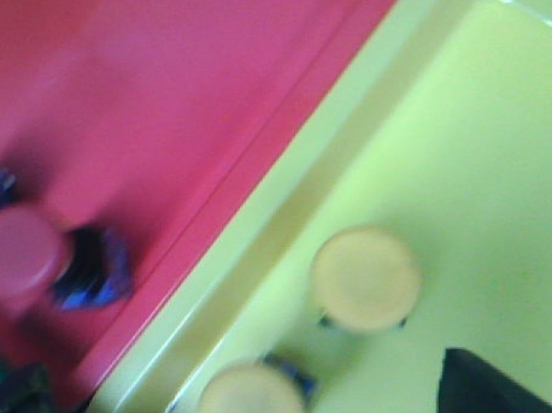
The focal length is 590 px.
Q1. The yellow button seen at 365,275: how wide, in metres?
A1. Somewhere near 0.037m.

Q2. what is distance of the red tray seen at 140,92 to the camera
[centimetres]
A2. Around 32.3cm.

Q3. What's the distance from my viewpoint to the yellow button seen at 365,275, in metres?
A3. 0.208m from the camera.

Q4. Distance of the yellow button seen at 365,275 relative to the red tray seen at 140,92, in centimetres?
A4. About 17.7cm.

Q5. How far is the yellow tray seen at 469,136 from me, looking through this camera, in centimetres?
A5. Around 28.7cm.

